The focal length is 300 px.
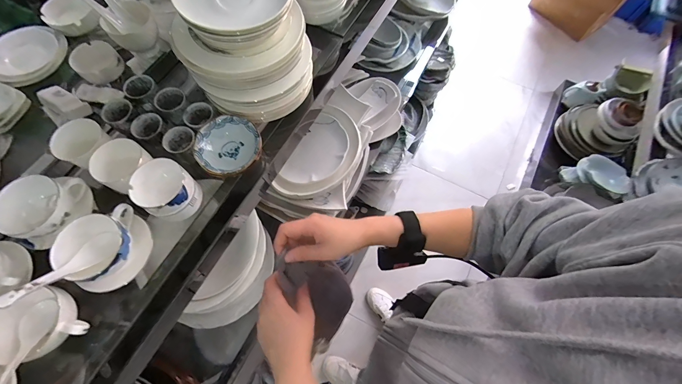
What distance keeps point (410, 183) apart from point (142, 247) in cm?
118.7

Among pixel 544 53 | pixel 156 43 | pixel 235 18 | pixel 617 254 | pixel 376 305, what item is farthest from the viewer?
pixel 544 53

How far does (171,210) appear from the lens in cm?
41.7

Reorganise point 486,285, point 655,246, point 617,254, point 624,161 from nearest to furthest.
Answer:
point 655,246 < point 617,254 < point 486,285 < point 624,161

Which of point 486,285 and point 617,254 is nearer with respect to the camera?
point 617,254

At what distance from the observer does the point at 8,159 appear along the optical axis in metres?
0.518

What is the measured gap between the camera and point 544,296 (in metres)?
0.241

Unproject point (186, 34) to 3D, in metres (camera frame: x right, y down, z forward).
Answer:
(-0.213, -0.217, 0.408)

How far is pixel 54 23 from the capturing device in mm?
596

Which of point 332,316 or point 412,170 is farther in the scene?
point 412,170

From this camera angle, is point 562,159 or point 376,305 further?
point 562,159

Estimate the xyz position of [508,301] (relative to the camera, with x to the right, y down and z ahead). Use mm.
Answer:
(136, 89, 241)

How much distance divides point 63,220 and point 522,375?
1.862 ft

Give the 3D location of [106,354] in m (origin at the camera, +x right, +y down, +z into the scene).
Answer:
(-0.361, 0.250, 0.456)

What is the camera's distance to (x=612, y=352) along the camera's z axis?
0.158m

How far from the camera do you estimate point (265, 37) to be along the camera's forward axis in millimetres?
429

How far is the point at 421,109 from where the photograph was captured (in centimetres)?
144.4

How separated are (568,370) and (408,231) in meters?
0.232

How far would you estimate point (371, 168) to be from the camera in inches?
43.51

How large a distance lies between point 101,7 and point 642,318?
2.628ft

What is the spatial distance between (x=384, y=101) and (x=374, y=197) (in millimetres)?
426

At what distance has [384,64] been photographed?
99.9cm

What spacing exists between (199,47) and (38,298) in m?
0.410
